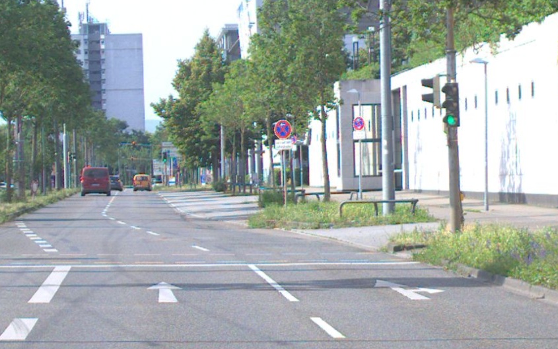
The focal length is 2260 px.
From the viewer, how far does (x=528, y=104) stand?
77.0 meters

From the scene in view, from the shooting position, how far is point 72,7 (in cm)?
7485

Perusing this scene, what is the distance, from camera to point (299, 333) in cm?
2042

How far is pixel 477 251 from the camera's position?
35.3 meters

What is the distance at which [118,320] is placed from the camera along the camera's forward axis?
72.2 ft

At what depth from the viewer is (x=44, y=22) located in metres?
72.8
